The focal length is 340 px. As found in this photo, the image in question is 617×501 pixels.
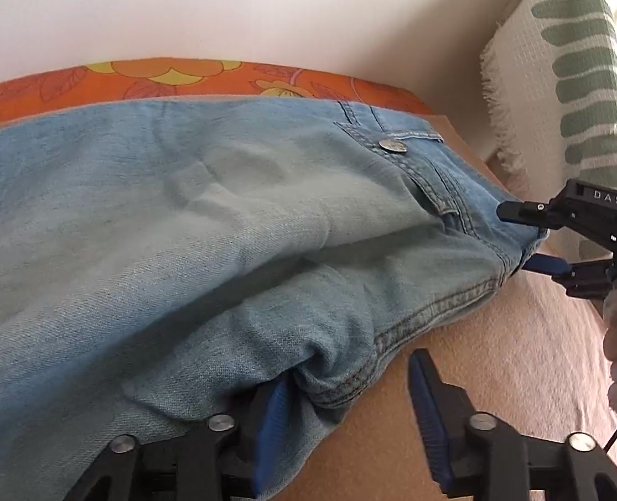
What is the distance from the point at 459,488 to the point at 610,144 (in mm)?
460

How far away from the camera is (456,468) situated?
0.060m

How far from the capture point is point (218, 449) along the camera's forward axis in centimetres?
6.9

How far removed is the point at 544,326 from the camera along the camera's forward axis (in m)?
0.252

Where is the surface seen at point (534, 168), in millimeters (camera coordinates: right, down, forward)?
(290, -113, 367)

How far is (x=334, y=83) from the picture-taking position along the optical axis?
371mm

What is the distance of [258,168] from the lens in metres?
0.170

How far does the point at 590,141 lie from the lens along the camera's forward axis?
30.9 centimetres

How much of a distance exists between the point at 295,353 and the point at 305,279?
3.8 cm

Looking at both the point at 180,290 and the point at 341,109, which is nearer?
the point at 180,290

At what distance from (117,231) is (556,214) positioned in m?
0.229

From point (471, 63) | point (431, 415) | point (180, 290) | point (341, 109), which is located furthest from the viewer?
point (471, 63)

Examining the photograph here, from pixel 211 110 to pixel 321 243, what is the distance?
4.92 inches

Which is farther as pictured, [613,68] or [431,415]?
[613,68]

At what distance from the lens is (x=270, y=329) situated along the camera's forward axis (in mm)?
111

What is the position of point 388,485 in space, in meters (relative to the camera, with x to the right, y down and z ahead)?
(0.033, 0.105, 0.124)

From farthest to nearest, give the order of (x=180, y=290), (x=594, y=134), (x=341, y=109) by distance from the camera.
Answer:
(x=594, y=134) → (x=341, y=109) → (x=180, y=290)

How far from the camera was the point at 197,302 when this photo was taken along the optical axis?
11.5 cm

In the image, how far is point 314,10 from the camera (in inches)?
12.38

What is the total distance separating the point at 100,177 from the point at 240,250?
92 mm

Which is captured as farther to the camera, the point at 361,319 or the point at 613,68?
the point at 613,68

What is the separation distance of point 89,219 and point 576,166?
1.604ft

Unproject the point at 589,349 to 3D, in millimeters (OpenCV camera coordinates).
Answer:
(295, 103, 261)
